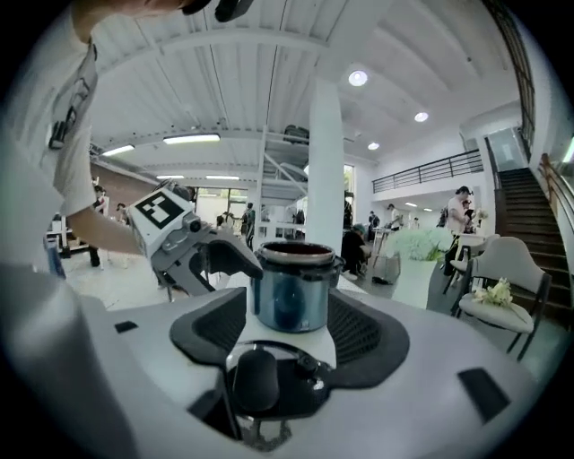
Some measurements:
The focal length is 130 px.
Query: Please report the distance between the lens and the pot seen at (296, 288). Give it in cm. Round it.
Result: 27 centimeters
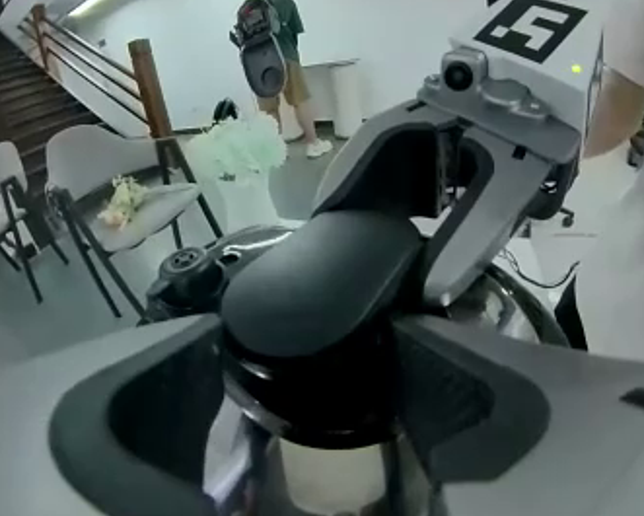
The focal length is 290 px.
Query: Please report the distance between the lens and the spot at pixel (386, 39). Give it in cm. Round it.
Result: 228 centimeters
